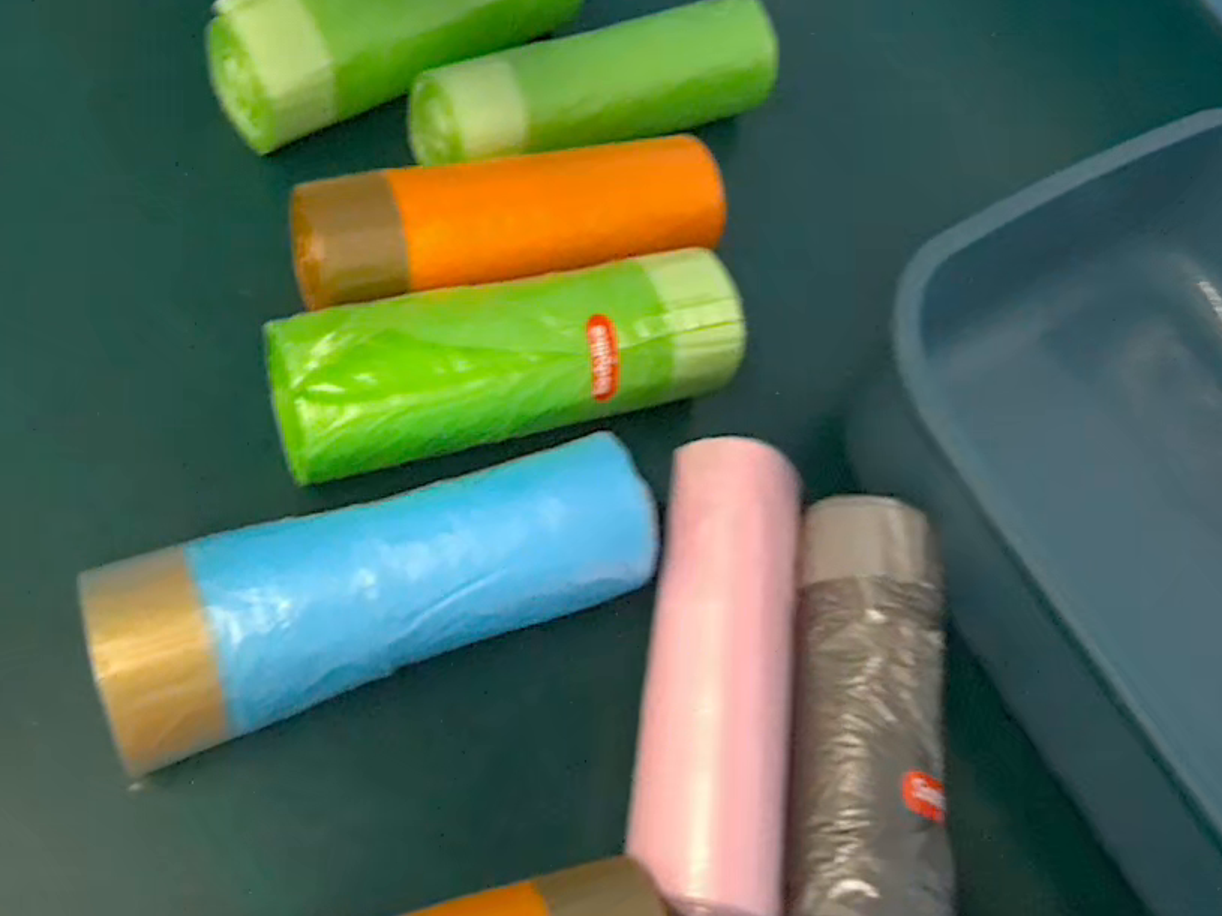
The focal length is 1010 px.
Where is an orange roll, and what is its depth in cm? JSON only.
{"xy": [573, 209], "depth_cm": 34.9}
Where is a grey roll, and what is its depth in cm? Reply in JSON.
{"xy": [873, 877], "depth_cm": 25.8}
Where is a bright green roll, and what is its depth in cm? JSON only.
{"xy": [444, 371], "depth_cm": 30.0}
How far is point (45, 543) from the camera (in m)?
0.297
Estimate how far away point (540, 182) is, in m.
0.350
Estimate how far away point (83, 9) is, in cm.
39.9
